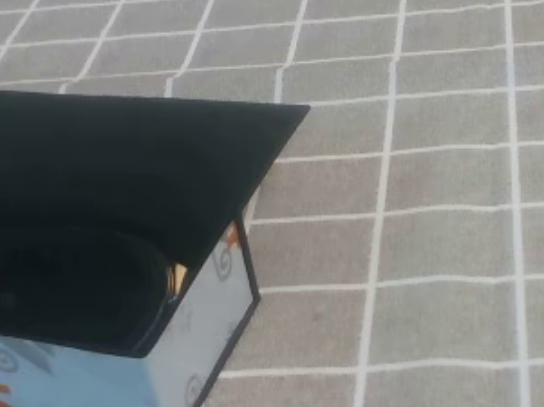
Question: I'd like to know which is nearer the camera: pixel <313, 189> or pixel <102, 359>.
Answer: pixel <102, 359>

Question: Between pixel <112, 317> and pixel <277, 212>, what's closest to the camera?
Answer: pixel <112, 317>

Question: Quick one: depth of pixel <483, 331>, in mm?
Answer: 328

